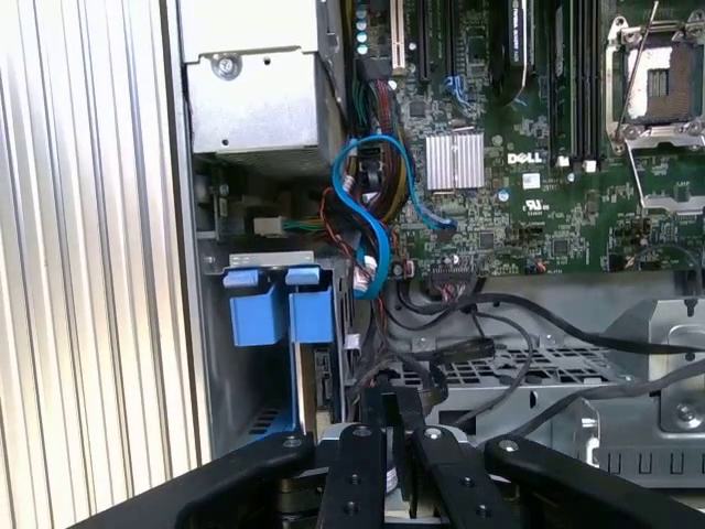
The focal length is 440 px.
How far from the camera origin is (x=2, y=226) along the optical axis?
15.56 inches

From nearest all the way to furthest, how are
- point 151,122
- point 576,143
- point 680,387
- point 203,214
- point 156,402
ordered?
point 203,214 → point 680,387 → point 576,143 → point 151,122 → point 156,402

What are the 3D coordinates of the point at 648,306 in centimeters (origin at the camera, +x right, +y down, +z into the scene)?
(18.5, 2.3, 27.1)

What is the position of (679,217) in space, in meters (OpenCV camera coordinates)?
(0.252, -0.040, 0.333)

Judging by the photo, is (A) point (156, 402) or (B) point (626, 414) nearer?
(B) point (626, 414)

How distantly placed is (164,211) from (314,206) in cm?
13.9

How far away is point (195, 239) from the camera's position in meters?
0.219

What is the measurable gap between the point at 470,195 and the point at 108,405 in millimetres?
378

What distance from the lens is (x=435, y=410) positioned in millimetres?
280

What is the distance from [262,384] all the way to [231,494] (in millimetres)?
235

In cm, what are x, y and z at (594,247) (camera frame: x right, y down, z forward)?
(19.0, -1.8, 34.2)

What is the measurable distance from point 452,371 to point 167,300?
0.838 feet

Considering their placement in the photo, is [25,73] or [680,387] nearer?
[680,387]

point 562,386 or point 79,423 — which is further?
point 79,423

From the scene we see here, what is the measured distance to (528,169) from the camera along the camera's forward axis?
33.8 cm

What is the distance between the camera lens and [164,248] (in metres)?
0.387

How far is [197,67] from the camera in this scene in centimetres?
20.7

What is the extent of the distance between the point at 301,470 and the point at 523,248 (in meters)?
0.290

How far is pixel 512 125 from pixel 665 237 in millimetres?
147

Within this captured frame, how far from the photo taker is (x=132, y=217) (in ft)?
1.264

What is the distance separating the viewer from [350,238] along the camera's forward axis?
0.314 m

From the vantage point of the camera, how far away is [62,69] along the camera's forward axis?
37.6cm

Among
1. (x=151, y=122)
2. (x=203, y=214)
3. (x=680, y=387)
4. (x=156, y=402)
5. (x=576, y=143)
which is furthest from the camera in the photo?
(x=156, y=402)
